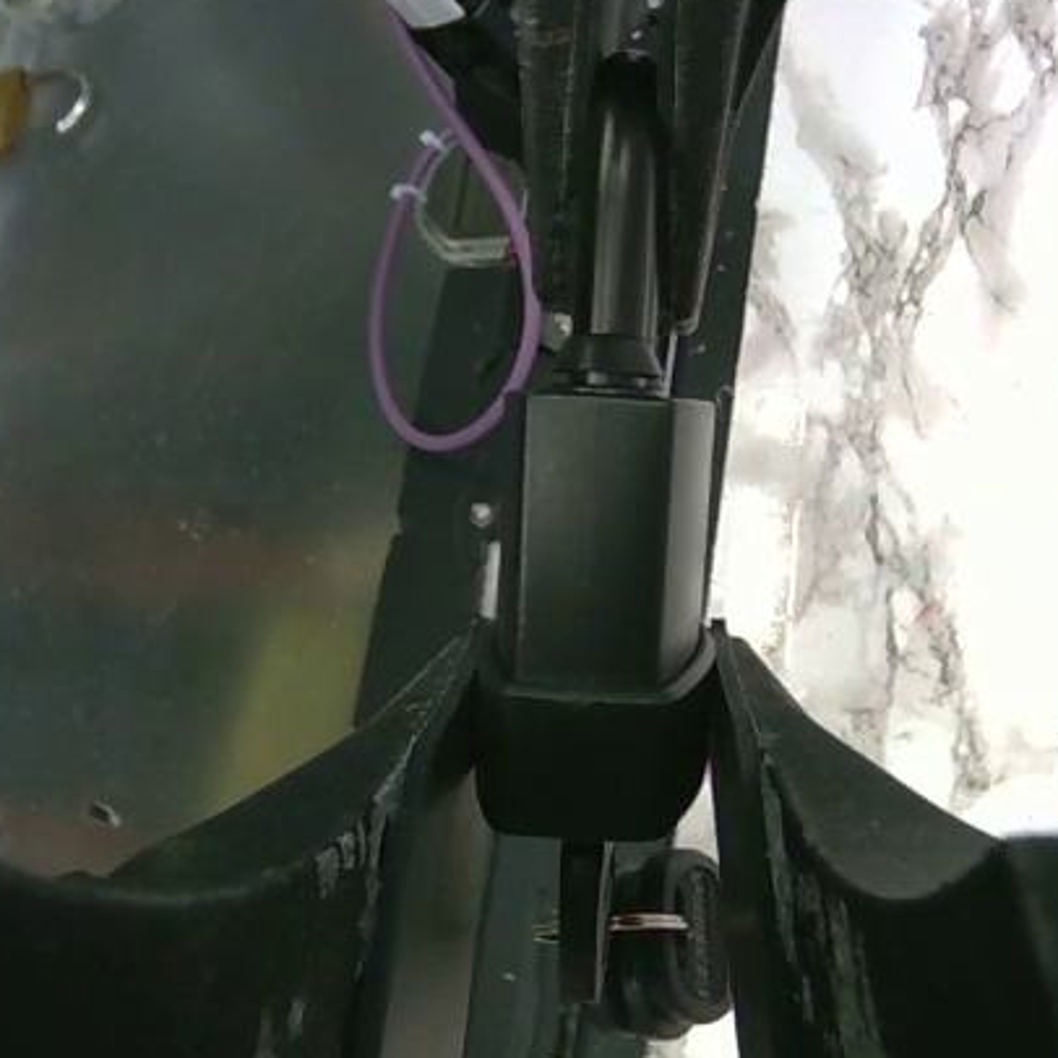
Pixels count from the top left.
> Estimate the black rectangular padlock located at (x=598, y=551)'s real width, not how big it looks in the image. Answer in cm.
2.3 centimetres
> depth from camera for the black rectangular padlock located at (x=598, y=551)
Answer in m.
0.108 metres
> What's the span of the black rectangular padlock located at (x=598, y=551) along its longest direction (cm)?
4.9 centimetres
